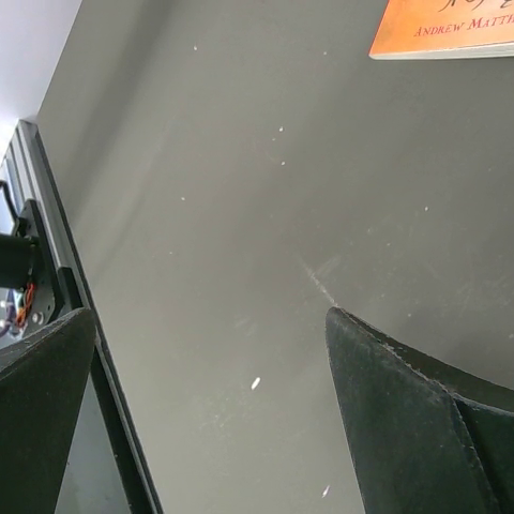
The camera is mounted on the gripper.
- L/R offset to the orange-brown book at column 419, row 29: right by 9.1 centimetres
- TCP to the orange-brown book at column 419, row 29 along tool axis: 11.4 centimetres
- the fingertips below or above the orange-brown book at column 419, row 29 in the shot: below
